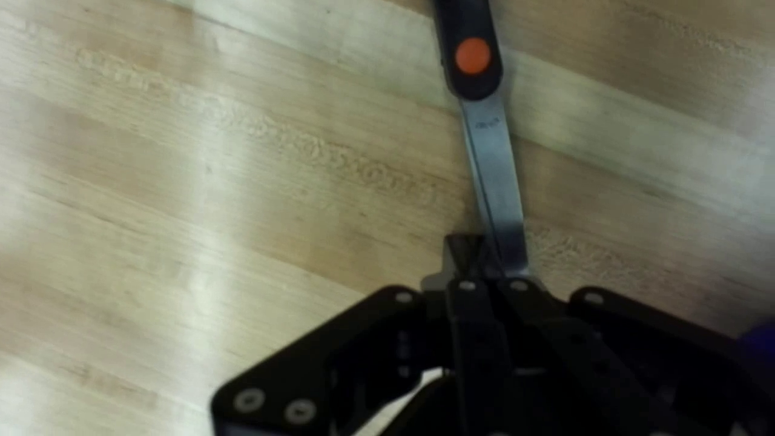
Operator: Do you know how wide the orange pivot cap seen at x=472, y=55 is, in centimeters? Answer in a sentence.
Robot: Measured across, the orange pivot cap seen at x=472, y=55 comes to 1.1 centimeters.
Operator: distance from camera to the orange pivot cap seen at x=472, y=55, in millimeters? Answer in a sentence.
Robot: From the viewpoint of this photo, the orange pivot cap seen at x=472, y=55 is 144 millimeters away.
